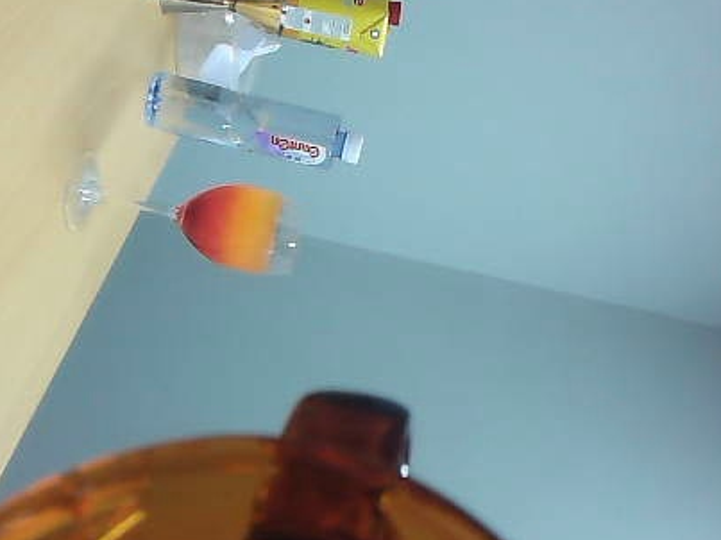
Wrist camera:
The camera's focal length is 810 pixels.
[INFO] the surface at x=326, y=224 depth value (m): 2.5
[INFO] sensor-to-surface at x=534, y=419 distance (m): 2.2
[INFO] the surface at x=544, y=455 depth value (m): 2.1
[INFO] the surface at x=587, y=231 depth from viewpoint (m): 2.4
